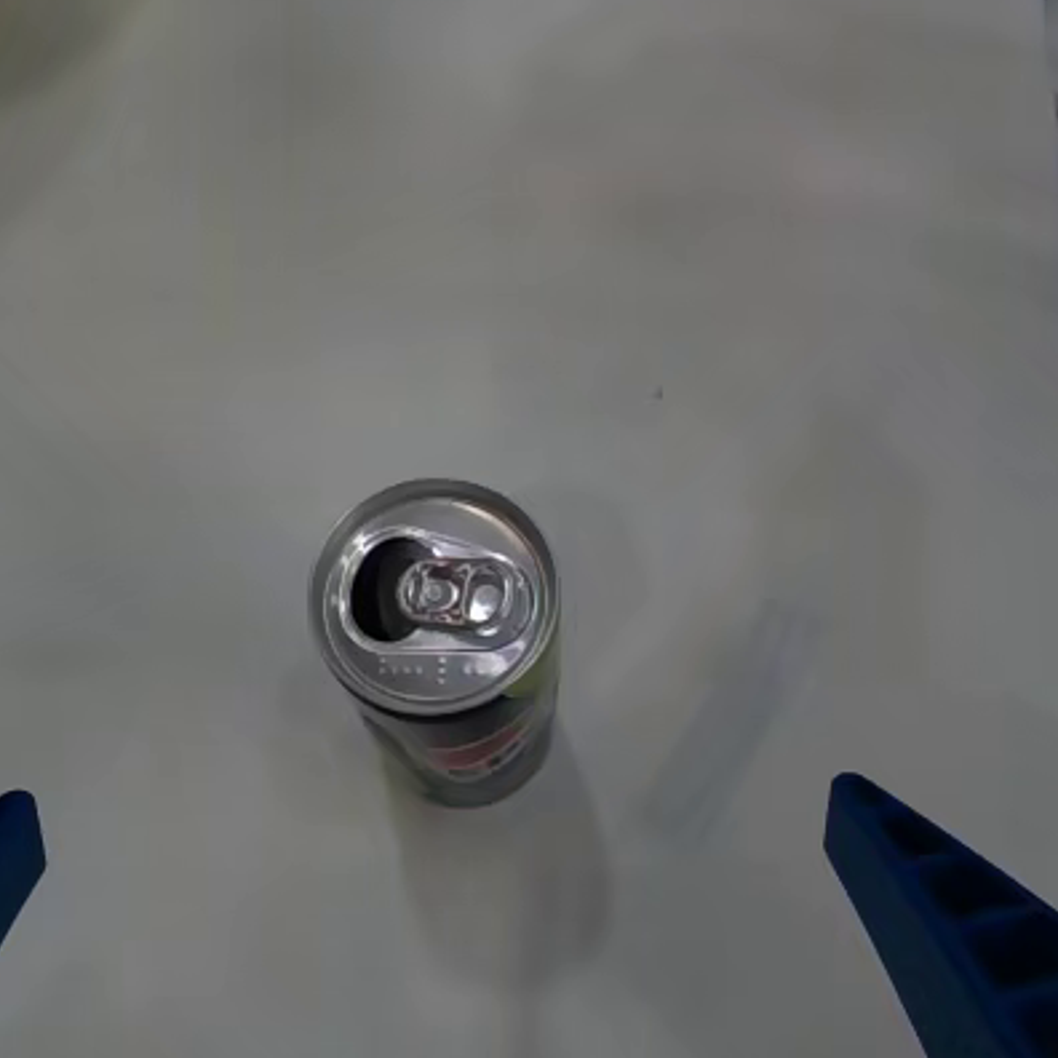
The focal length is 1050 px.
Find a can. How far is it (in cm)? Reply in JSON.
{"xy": [436, 631], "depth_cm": 21.3}
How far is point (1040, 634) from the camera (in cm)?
30.8
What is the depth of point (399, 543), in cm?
22.2
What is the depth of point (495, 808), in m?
0.299
